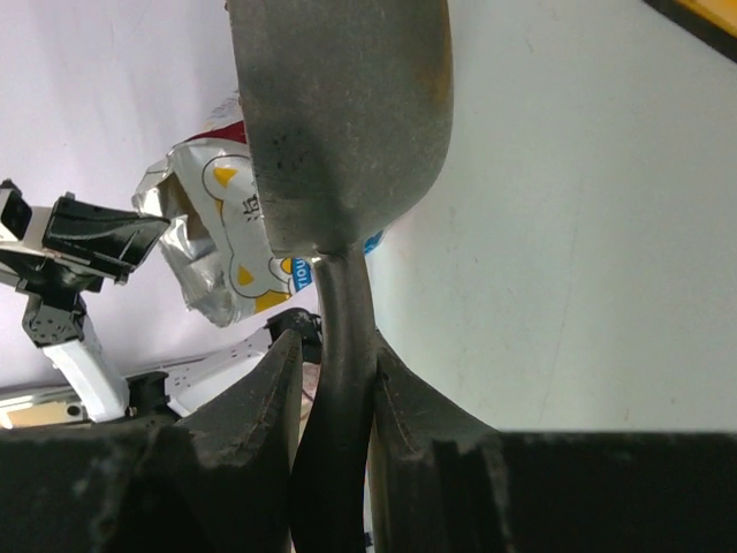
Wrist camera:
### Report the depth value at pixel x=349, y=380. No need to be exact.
approx. 4 inches

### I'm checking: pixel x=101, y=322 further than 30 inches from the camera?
yes

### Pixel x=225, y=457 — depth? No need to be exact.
approx. 2 inches

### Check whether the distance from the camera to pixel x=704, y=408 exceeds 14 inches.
no

